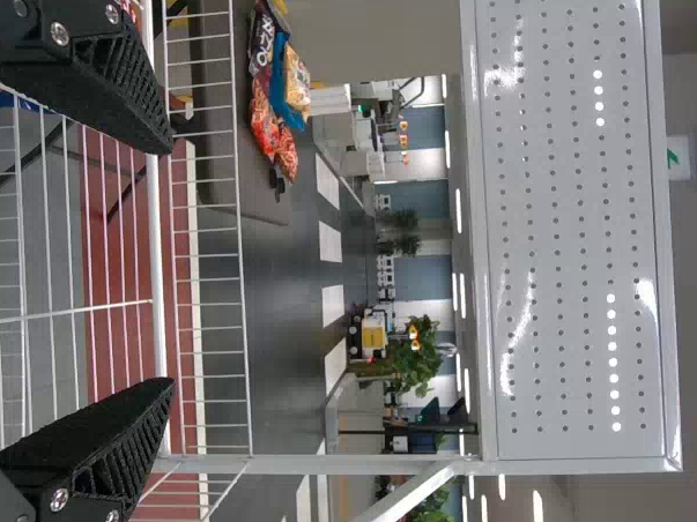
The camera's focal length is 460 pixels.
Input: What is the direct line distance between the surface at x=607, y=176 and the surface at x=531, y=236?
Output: approx. 9.3 cm
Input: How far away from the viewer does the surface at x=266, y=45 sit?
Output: approx. 138.6 cm
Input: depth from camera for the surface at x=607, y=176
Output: approx. 43.4 cm
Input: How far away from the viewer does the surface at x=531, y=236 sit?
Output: approx. 44.0 cm
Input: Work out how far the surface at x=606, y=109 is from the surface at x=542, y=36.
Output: approx. 9.4 cm
